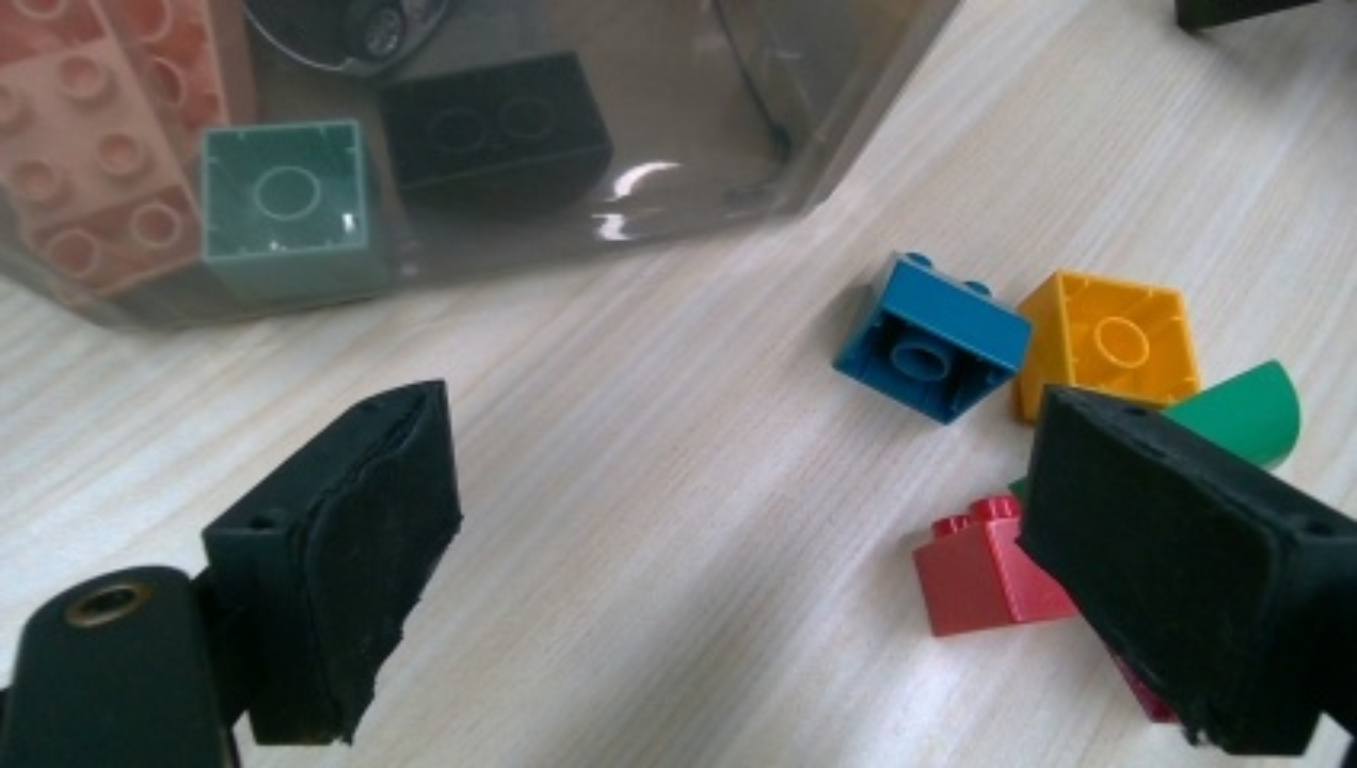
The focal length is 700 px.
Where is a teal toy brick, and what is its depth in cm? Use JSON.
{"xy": [289, 232], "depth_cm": 14.4}
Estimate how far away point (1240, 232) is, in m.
0.209
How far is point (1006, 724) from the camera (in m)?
0.145
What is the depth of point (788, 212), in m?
0.185
